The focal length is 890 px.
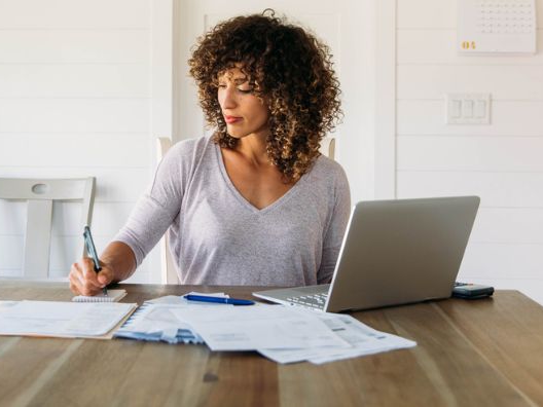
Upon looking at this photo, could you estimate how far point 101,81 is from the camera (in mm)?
3264

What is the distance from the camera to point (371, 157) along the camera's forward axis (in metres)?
3.30

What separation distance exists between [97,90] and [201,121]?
42cm

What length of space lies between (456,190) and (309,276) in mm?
1433

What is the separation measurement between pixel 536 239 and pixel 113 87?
1644mm

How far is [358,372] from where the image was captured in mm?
1087

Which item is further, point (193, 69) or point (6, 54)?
point (6, 54)

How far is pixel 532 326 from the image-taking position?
141 cm

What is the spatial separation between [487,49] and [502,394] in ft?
7.91

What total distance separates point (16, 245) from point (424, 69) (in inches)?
64.4

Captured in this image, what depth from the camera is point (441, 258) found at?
158 cm

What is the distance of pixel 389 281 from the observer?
149 cm

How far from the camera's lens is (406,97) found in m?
3.27

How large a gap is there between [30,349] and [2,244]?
2.24 meters

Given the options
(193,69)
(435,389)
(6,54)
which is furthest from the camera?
(6,54)

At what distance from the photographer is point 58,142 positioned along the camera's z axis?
10.7ft

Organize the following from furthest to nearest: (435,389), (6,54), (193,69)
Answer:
(6,54)
(193,69)
(435,389)

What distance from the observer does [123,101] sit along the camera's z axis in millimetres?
3267

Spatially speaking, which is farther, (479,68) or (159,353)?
(479,68)

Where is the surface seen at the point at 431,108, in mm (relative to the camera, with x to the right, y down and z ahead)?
(575, -344, 3282)

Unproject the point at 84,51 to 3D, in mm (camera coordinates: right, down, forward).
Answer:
(-694, -566, 3258)

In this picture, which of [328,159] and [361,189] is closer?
[328,159]

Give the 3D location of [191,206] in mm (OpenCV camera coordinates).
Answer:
(-182, 6, 2015)
